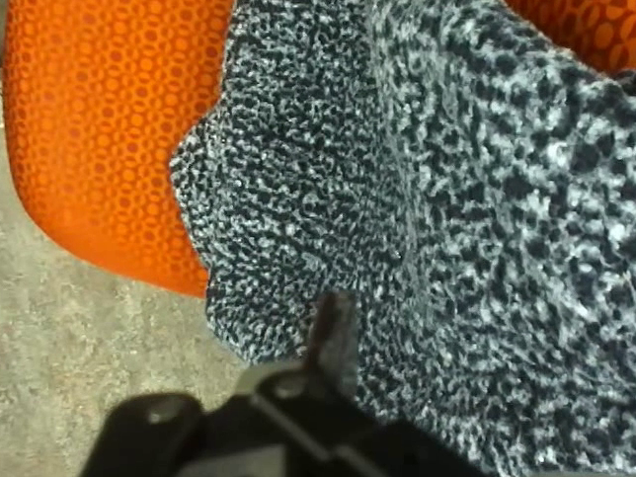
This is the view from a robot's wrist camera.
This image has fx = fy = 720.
<question>How much distance separates the camera from the chair at (108, 91)?</question>
<answer>29 inches</answer>
<question>how far away is the spot at (382, 305) from the chair at (108, 91)</question>
<answer>16 inches</answer>
<question>Could you estimate how far the spot at (202, 335) is from the camera?</question>
<answer>61 inches</answer>
<question>What's the range from the camera to the spot at (633, 213)?</question>
<answer>9 inches</answer>
